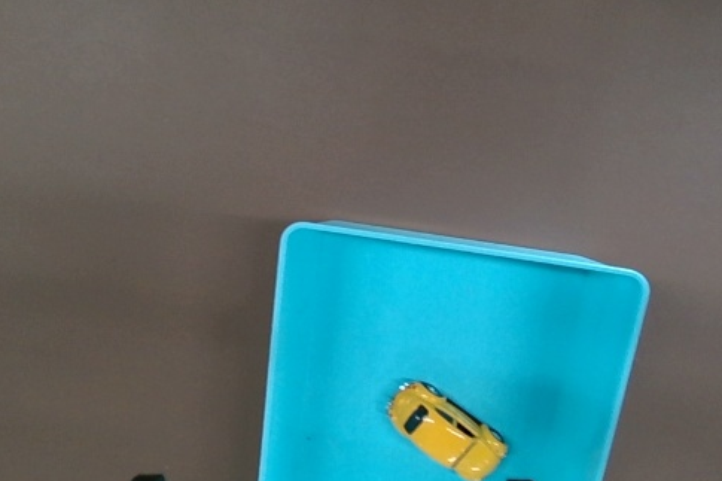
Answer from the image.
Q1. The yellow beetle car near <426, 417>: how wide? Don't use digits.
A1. Forty-eight millimetres

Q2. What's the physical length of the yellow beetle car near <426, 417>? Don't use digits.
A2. One hundred one millimetres

